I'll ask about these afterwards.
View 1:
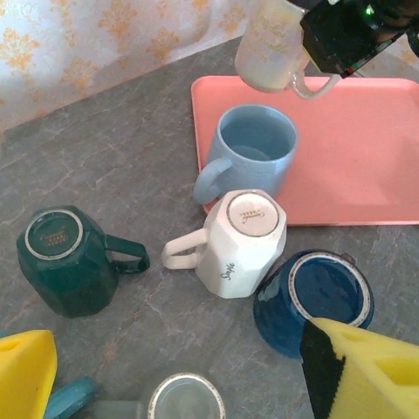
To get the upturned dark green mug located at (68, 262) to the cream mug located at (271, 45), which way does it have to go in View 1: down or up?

Up

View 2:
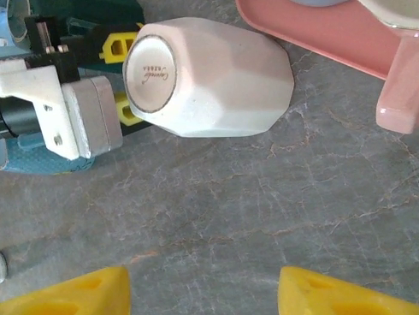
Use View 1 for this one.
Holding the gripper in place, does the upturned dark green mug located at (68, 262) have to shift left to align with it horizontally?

Nope

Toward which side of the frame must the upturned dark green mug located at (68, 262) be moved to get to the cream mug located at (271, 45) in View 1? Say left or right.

Right

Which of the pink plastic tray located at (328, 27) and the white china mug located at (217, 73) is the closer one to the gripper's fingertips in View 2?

The white china mug

